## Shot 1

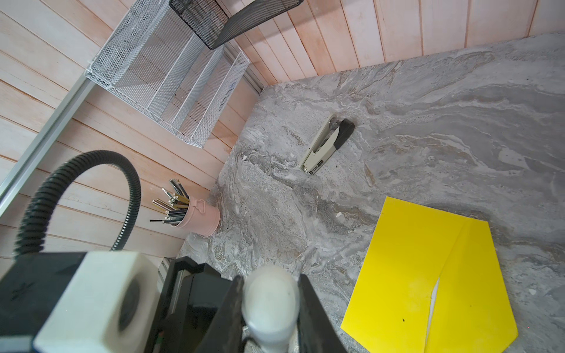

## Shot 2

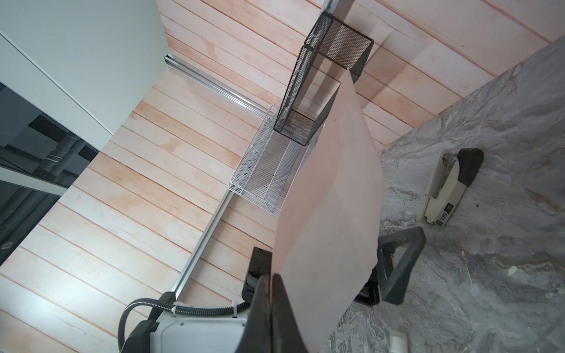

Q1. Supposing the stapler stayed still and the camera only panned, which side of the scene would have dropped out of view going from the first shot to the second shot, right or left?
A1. Right

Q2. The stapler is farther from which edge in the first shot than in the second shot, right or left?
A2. Right

